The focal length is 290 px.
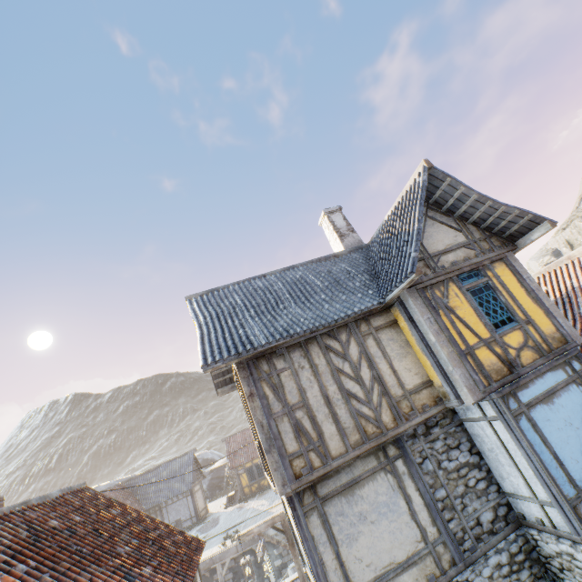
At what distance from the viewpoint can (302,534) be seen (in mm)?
6270

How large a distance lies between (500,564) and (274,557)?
1523 centimetres

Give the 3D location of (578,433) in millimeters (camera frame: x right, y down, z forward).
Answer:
(6471, 3200, 6543)

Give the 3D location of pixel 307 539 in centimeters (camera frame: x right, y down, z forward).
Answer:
(36, 534, 624)

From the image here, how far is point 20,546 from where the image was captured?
5336 mm

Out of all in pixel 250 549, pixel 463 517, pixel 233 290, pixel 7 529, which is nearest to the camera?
pixel 7 529

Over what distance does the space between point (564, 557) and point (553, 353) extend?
4277 mm

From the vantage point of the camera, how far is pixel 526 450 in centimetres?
630

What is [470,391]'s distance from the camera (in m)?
6.69

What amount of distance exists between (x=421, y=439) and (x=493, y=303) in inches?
161

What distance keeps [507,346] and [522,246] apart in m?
3.35

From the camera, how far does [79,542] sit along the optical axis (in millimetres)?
6195

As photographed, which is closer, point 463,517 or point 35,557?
point 35,557

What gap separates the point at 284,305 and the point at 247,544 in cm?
1689

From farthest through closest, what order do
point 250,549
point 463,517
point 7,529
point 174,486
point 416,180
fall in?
point 174,486 > point 250,549 > point 416,180 > point 463,517 > point 7,529

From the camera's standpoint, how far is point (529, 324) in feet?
25.4

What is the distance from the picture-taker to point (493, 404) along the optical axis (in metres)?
6.69

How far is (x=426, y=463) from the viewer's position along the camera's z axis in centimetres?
725

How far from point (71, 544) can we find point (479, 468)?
9.46 metres

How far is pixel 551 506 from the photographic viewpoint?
20.0 feet

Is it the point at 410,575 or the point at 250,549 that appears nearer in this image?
the point at 410,575

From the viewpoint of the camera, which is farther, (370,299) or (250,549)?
(250,549)

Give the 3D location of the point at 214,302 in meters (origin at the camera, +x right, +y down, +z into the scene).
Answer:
(-2.44, 0.36, 9.25)
